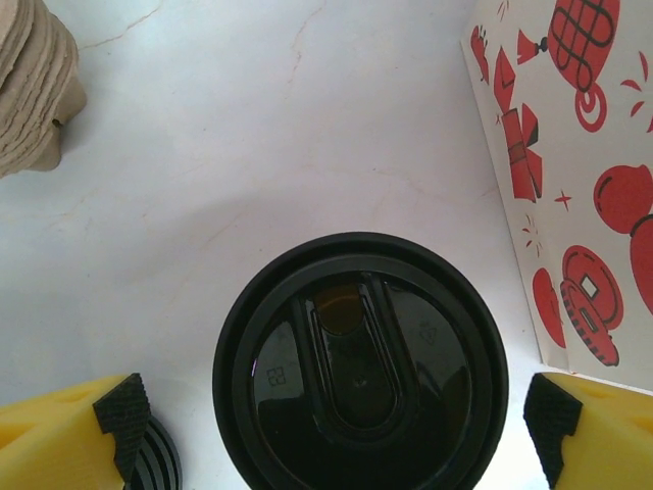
Operator: Which edge of the image, left or right, should be trimmed inward to remove the low black disc at (158,464) while keeping the takeout coffee at (359,369)?
Robot: left
Operator: To bring the low black disc at (158,464) horizontally closer to the takeout coffee at (359,369), is moving it leftward in the image the wrong way?
Robot: yes
Operator: A robot ignoring depth compares the image sizes of the low black disc at (158,464) and the takeout coffee at (359,369). Would it underestimate or overestimate the true size of the takeout coffee at (359,369) relative to the low black disc at (158,464)?
Robot: overestimate
Operator: Would the takeout coffee at (359,369) take up more of the picture if it were relocated to the low black disc at (158,464)'s position?
Robot: no
